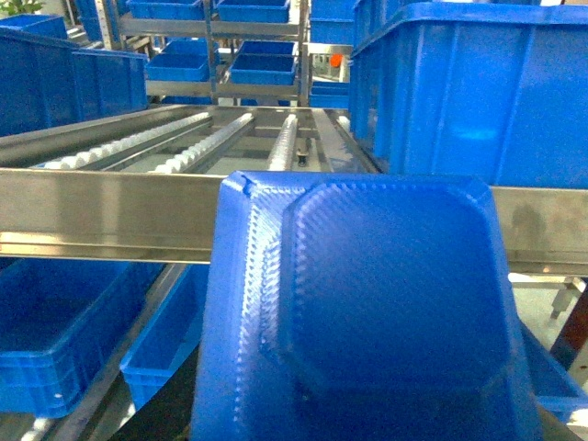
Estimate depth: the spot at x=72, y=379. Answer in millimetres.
roughly 732 mm

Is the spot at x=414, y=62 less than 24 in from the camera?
yes

